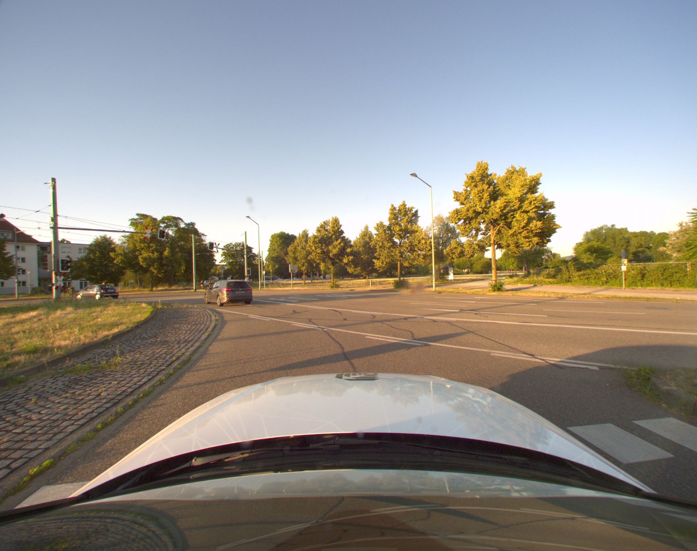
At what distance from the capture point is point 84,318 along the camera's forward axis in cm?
946

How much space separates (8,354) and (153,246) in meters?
41.6

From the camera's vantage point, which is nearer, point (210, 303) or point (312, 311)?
point (312, 311)

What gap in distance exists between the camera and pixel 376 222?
26748 mm

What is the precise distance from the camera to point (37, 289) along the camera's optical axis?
56.4 meters

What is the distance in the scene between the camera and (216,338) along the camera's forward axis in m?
6.58

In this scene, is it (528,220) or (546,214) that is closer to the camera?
(528,220)

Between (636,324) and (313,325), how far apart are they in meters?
9.42

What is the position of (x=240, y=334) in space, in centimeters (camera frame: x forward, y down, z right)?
(693, 158, -300)

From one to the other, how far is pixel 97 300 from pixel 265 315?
46.0ft

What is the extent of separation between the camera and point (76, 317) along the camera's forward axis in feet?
32.0

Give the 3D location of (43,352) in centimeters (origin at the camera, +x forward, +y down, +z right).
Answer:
(493, 147, -585)

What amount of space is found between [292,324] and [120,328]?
4.55 metres

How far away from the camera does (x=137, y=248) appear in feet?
126

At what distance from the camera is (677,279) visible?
19208 mm

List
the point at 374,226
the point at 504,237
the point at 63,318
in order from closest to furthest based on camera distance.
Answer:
the point at 63,318
the point at 504,237
the point at 374,226

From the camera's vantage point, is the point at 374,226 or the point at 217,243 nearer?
the point at 374,226

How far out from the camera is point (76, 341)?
5.64 m

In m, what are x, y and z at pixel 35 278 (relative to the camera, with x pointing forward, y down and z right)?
(61.82, 0.96, -75.44)

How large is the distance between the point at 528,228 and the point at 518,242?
3.85 ft

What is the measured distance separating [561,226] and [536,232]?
168 centimetres

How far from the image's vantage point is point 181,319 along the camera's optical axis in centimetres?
933

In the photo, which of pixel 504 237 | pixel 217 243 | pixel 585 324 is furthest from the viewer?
pixel 217 243
